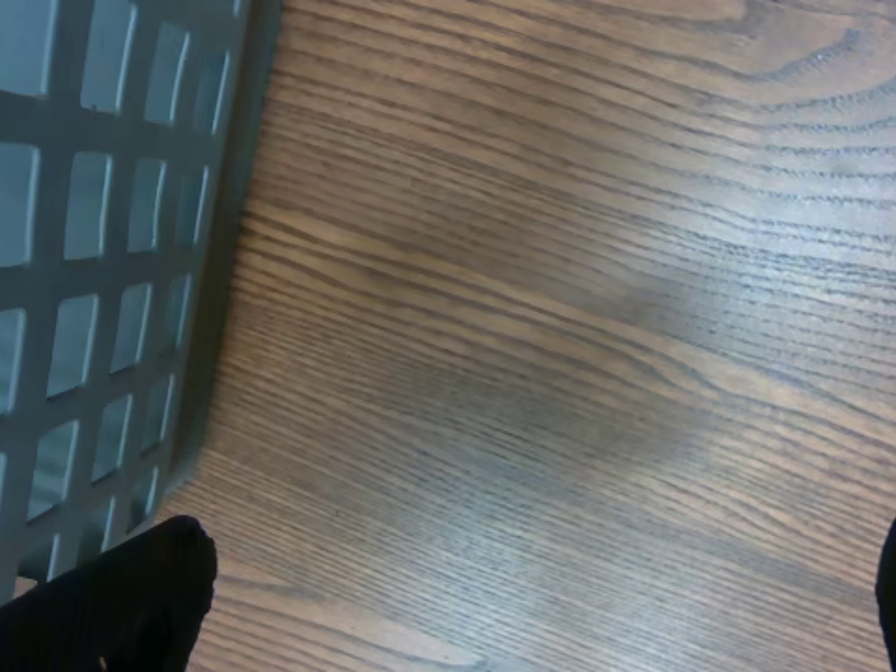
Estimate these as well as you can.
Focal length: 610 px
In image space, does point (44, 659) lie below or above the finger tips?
In the picture, point (44, 659) is below the finger tips.
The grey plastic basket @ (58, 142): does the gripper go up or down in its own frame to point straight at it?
To aim directly at the grey plastic basket @ (58, 142), the end effector must shift, in its own frame, up.
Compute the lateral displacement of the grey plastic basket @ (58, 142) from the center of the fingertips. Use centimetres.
10.4 cm left to line up with the grey plastic basket @ (58, 142).
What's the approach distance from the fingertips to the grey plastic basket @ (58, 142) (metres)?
0.066 m in the pointing direction.
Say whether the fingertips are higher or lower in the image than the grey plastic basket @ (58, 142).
In the image, the fingertips appear lower than the grey plastic basket @ (58, 142).
